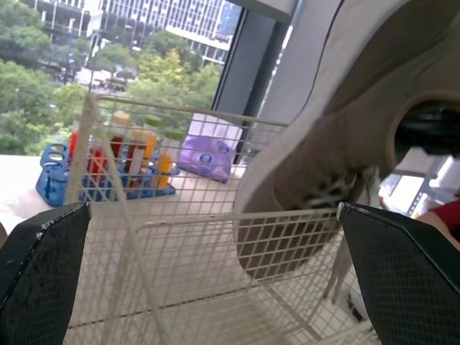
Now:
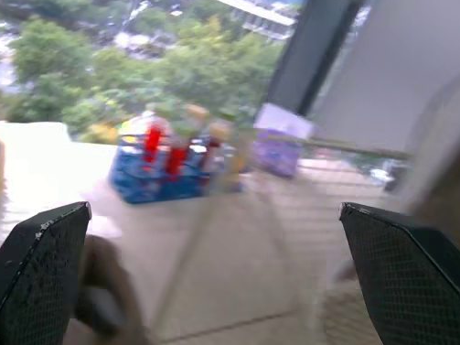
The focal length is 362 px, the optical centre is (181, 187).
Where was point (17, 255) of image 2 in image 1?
on the gripper
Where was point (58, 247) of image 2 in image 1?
on the gripper
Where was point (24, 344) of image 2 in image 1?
on the gripper
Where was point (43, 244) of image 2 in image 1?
on the gripper
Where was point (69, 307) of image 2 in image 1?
on the gripper
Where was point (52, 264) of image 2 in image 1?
on the gripper
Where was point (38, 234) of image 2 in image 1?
on the gripper
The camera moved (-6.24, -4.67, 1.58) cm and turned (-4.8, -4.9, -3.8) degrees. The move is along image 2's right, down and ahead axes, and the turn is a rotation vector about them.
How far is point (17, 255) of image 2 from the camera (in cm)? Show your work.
Same point in image 1: it moves with the camera, so can't triangulate
Depth ≈ 6.7 cm
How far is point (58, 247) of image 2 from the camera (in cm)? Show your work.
Same point in image 1: it moves with the camera, so can't triangulate
Depth ≈ 7.9 cm
